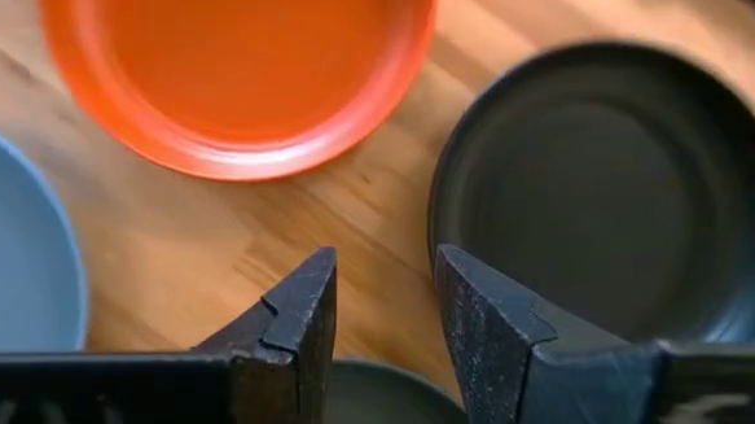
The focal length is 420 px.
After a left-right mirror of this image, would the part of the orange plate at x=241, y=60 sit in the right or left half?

right

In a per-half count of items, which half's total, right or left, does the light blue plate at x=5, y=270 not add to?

right

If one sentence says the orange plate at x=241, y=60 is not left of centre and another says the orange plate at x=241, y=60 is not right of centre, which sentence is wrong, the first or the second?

the first

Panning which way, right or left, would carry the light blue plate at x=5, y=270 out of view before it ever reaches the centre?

right

